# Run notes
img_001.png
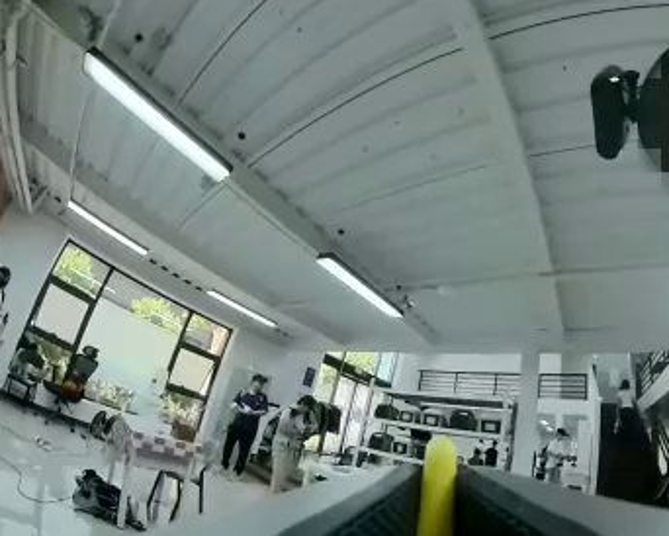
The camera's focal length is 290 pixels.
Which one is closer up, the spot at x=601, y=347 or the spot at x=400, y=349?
The spot at x=601, y=347 is the nearer one.
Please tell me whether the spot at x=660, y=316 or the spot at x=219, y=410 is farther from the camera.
I think the spot at x=219, y=410.
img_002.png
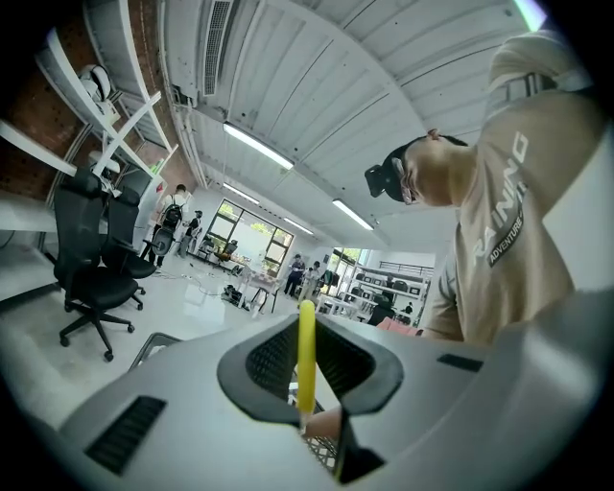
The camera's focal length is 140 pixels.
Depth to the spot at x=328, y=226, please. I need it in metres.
Looks like 4.87 m.
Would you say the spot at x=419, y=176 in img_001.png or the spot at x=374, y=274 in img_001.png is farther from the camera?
My answer is the spot at x=374, y=274 in img_001.png.
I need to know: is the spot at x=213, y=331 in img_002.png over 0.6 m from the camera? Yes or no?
yes
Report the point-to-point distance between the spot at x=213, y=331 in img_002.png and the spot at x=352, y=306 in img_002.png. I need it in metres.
Around 2.95 m.
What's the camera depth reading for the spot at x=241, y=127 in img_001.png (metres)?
2.22 m, roughly.
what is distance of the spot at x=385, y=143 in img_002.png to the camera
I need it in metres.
I'd say 1.49 m.
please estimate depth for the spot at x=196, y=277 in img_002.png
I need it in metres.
I'd estimate 2.94 m.
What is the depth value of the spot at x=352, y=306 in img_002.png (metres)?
About 3.29 m from the camera.
